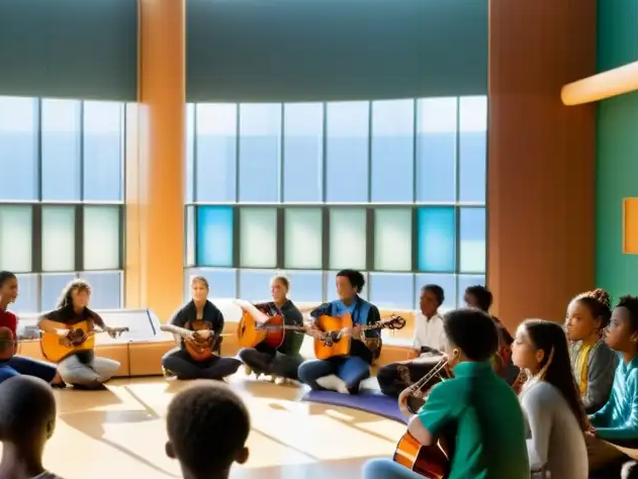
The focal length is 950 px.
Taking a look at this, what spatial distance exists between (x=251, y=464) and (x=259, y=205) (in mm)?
7112

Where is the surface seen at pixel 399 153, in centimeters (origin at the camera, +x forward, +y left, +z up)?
(4215, -352, 378)

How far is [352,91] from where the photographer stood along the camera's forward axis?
1261 cm

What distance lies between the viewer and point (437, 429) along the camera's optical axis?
449 cm

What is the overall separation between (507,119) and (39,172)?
5.84 metres

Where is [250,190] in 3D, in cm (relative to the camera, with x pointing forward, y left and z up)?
(3891, 282, 200)

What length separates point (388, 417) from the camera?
7966 mm

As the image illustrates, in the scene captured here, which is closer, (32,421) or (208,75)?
(32,421)

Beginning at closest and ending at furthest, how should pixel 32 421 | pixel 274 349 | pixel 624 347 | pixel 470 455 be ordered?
pixel 32 421, pixel 470 455, pixel 624 347, pixel 274 349

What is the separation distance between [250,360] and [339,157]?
32.1m

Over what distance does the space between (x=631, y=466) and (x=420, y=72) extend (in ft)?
27.0

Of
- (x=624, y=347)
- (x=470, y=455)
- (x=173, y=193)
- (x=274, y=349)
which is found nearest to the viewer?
(x=470, y=455)

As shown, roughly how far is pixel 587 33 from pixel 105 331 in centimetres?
653

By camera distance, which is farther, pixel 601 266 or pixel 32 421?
pixel 601 266

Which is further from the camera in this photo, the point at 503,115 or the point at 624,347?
the point at 503,115

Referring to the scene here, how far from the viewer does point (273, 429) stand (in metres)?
7.44

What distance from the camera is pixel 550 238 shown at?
11362 mm

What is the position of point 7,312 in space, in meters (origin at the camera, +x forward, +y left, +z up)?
(8.37, 2.79, -0.66)

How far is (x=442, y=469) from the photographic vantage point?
4782 millimetres

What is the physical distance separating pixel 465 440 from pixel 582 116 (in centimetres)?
776

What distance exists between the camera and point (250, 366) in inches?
386

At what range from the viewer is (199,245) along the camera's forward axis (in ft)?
43.0

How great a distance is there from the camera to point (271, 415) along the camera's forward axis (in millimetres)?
8020
